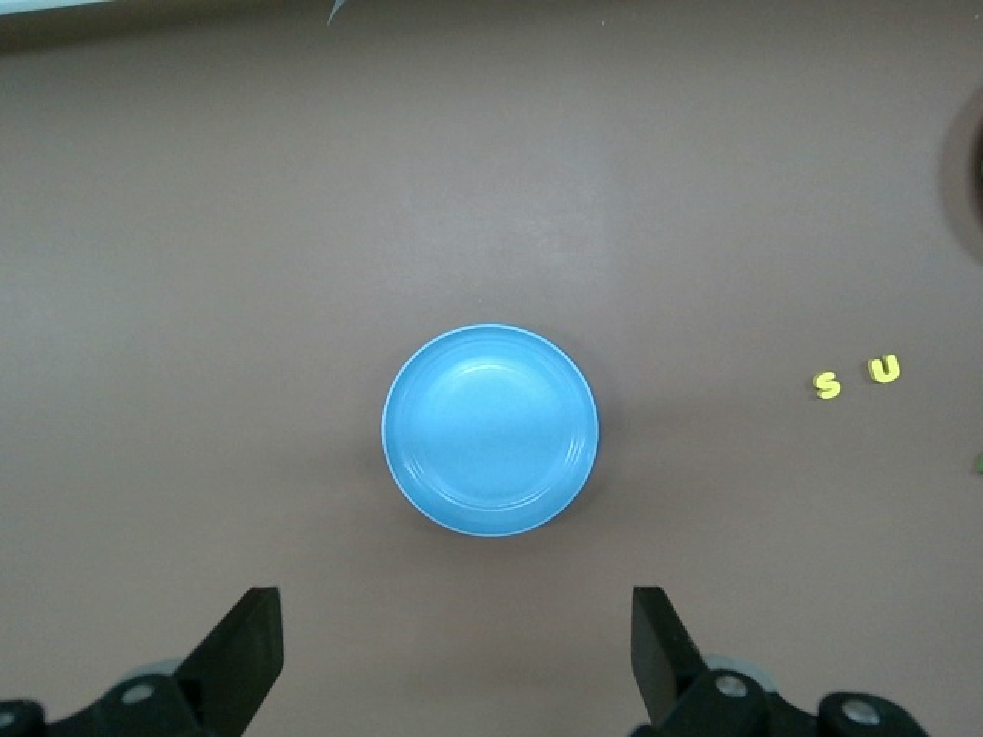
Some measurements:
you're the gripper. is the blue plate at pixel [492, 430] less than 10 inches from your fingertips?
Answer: No
